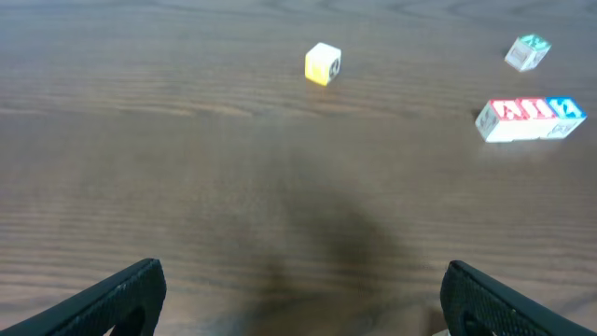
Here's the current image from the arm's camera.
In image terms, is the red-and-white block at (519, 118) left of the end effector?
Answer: No
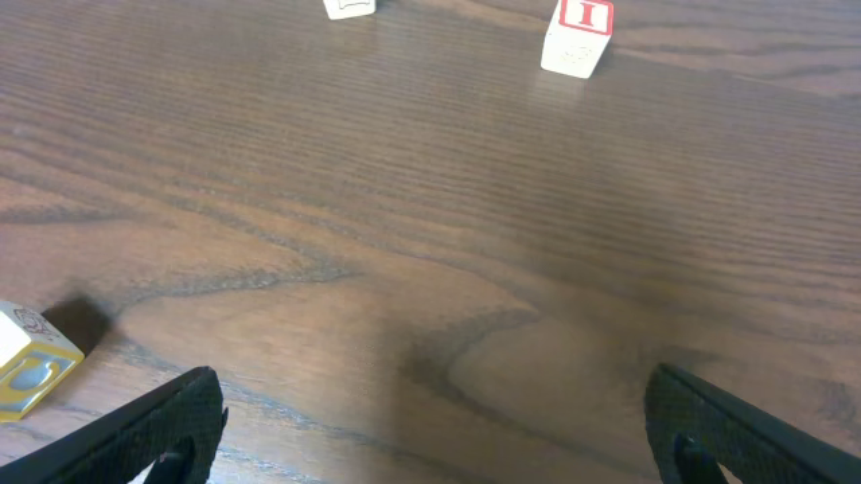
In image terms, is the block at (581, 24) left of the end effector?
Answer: No
